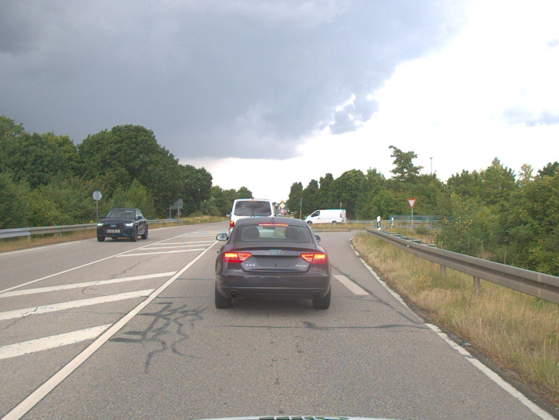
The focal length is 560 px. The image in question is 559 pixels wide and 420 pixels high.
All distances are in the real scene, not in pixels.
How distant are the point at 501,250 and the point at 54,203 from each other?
86.0 ft

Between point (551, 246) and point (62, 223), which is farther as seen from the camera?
point (62, 223)

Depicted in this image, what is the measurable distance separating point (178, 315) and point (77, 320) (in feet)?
4.64

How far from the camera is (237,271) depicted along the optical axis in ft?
26.3

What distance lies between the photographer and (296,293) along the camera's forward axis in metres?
8.07

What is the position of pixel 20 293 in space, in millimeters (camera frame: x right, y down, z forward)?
(-4694, 1432, 10192)

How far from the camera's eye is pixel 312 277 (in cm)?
803

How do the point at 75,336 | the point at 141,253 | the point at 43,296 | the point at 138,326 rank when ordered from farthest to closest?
1. the point at 141,253
2. the point at 43,296
3. the point at 138,326
4. the point at 75,336

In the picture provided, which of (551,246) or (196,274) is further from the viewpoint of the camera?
(551,246)

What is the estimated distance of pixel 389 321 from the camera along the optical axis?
26.3 ft

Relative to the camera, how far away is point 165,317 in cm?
806

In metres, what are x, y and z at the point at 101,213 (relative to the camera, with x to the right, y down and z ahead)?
(-11.74, 0.21, 37.16)

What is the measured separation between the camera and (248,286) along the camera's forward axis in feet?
26.5

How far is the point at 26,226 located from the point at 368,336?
24.6m

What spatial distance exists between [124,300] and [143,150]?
207ft

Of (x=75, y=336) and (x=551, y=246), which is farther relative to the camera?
(x=551, y=246)

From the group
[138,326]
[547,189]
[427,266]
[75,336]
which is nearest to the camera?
[75,336]

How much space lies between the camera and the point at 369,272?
14.2 metres

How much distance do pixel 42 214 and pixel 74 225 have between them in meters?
6.34

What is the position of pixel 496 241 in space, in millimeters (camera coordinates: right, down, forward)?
(12221, 1702, 31890)

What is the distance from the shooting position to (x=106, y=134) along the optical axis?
77122 millimetres

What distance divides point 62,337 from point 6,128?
74534 millimetres

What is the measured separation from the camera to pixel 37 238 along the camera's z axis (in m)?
26.1
